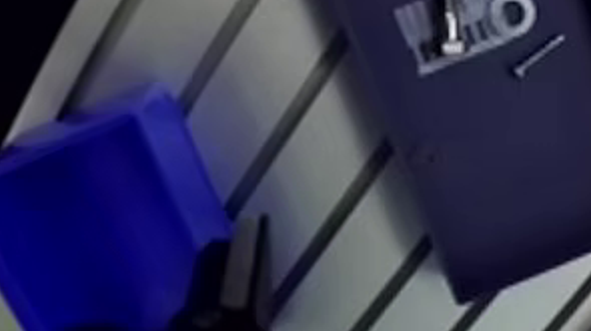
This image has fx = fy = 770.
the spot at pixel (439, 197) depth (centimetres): 39.7
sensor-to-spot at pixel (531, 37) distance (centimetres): 36.7
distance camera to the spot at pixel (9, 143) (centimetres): 38.2
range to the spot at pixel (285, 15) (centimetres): 37.2
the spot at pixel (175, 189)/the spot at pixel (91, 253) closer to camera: spot at pixel (175, 189)
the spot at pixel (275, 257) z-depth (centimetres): 41.6
